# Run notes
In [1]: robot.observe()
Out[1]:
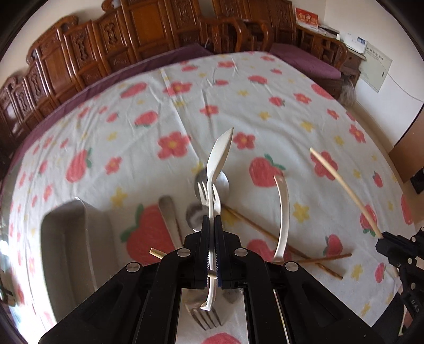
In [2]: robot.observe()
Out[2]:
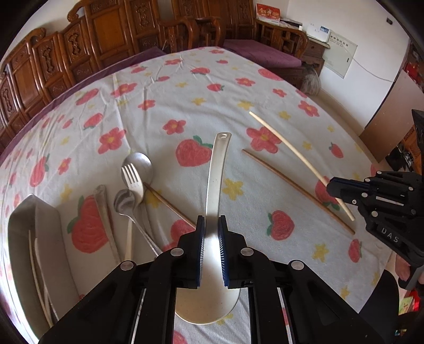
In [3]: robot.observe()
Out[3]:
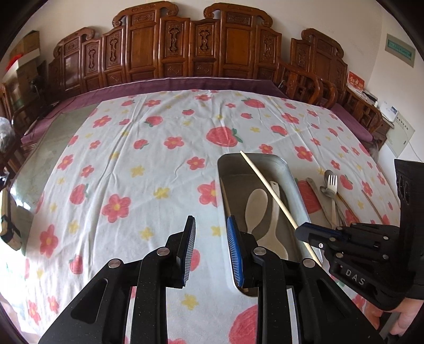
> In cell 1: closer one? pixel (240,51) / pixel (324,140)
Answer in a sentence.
Pretty sure it's pixel (324,140).
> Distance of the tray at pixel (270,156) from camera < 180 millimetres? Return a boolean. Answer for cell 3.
false
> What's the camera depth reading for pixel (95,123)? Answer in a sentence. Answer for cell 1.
That's 302 millimetres.
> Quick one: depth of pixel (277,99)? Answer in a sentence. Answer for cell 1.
I'd estimate 292 millimetres.
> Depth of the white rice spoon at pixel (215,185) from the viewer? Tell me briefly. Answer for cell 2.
Looks like 130 millimetres.
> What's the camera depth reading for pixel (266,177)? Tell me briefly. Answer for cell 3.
Approximately 297 millimetres.
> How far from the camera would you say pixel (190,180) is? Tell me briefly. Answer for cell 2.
Estimated at 194 millimetres.
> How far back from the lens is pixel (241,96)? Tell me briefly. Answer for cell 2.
Around 285 millimetres.
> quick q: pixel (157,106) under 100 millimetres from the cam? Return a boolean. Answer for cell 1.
false
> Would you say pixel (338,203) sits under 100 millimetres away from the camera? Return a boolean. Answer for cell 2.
false
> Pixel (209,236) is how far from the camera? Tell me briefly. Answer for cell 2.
Close to 118 millimetres.
